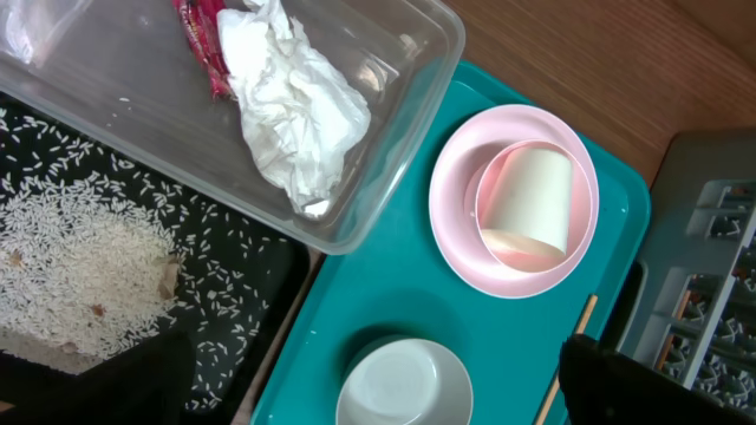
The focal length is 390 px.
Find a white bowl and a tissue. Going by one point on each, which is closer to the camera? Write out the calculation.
White bowl: pixel (408, 385), depth ≈ 36.7 cm
Tissue: pixel (305, 113), depth ≈ 29.7 cm
Compare the depths: 29.7 < 36.7
Closer to the camera: tissue
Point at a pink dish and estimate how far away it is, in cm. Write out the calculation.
Position in the image: (508, 124)
Edges: (513, 105), (513, 298)
Size in the image = 298 - 105 = 193 px
Physical size ≈ 18.8 cm
Distance from the camera = focal length · physical size / size in the image = 390 · 18.8 / 193 = 38.0 cm
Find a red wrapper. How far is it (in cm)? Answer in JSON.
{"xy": [201, 40], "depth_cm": 27.7}
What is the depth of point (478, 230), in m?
0.318
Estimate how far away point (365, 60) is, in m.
0.344
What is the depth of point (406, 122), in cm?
28.4
